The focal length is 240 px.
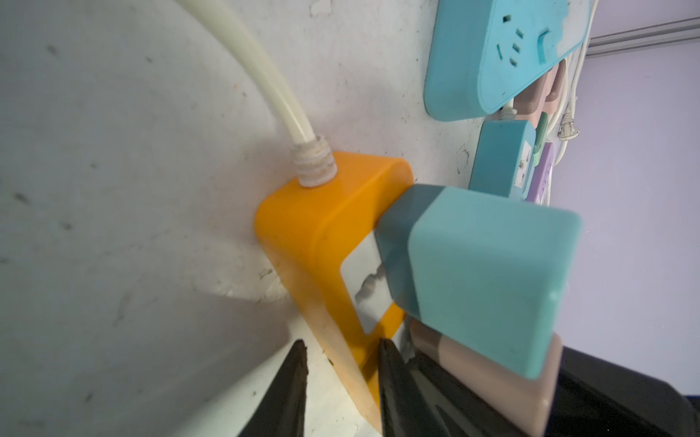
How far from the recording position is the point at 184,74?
6.1 centimetres

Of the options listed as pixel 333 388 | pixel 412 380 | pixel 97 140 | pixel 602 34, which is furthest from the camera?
pixel 602 34

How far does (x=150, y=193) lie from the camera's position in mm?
61

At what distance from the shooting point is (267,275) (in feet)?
0.294

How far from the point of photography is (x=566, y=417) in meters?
0.102

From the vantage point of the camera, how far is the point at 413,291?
3.13 inches

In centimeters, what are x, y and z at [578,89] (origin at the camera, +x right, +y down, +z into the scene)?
(60.0, -29.9, 62.7)

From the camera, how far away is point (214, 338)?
3.17 inches

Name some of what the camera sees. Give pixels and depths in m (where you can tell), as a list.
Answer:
- orange socket strip [314, 227]: 0.064 m
- pink plug [492, 386]: 0.080 m
- white cord [257, 68]
- teal plug [492, 279]: 0.056 m

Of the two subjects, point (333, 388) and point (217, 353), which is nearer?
point (217, 353)

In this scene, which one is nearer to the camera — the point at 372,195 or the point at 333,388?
the point at 372,195

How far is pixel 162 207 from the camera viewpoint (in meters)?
0.063

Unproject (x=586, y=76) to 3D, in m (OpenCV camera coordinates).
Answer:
(0.613, -0.327, 0.620)

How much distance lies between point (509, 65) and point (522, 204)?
0.098 meters

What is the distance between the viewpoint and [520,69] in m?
0.130

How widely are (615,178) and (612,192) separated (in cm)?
3.1

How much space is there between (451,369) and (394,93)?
4.41 inches

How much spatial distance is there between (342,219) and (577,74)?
2.374 ft
